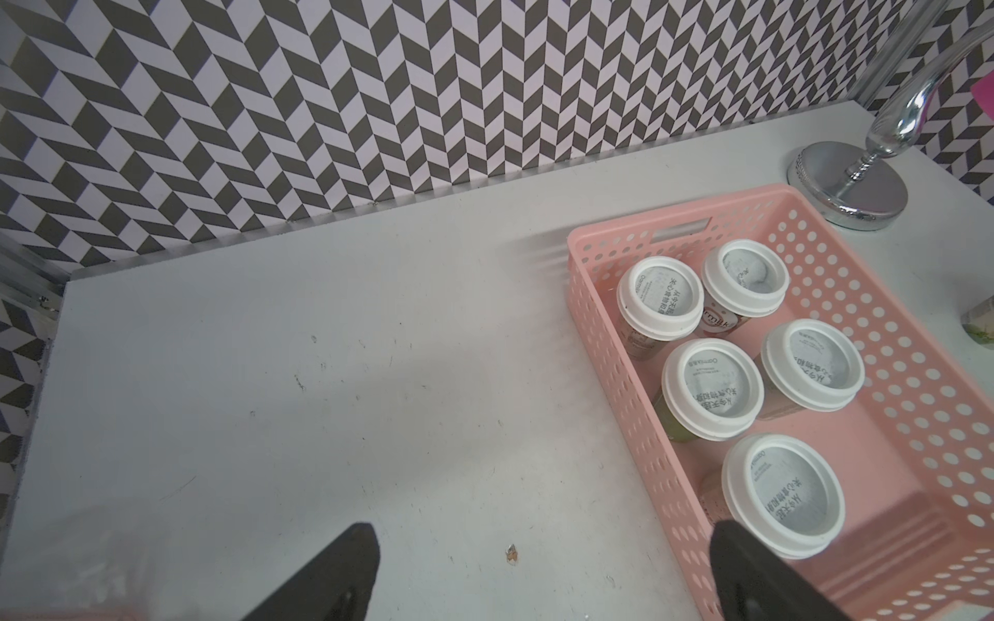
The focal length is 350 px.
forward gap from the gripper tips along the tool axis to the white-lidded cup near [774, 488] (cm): 10
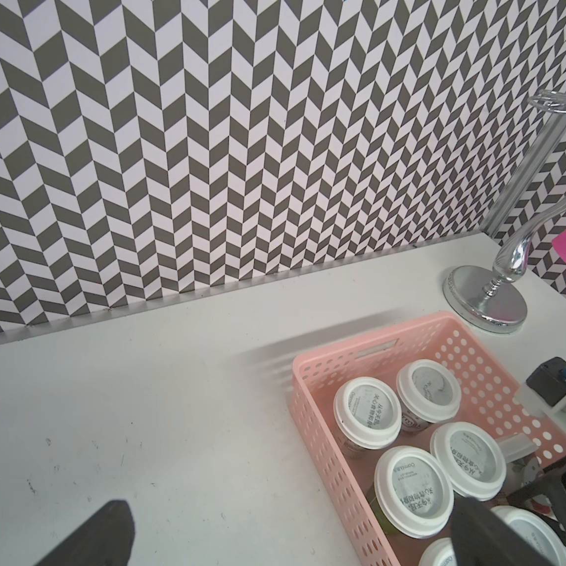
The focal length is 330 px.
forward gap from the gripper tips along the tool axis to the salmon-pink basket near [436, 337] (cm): 35
